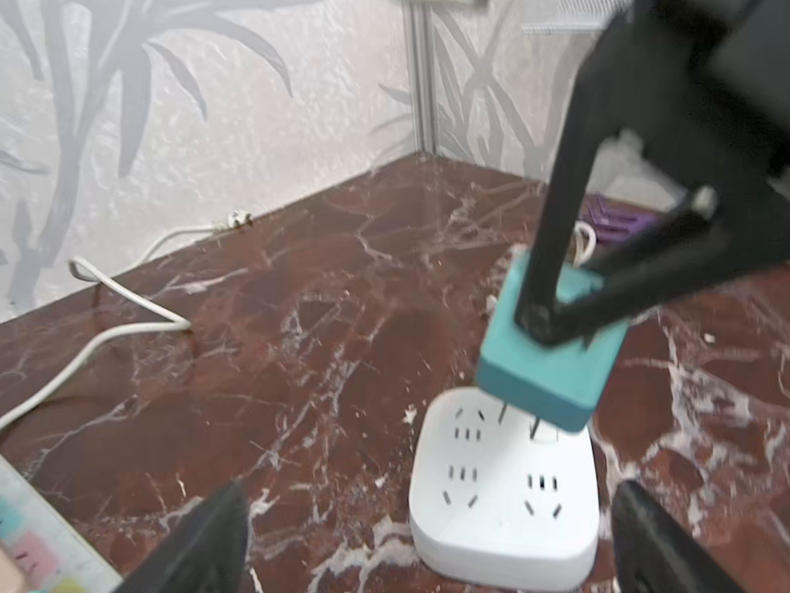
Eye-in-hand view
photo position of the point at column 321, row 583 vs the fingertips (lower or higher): Lower.
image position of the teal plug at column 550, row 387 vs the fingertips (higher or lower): Higher.
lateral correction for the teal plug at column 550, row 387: Right.
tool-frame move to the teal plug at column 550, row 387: 4.1 centimetres to the right; 2.2 centimetres down; 5.7 centimetres forward.
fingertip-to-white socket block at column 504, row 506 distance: 16.8 centimetres.
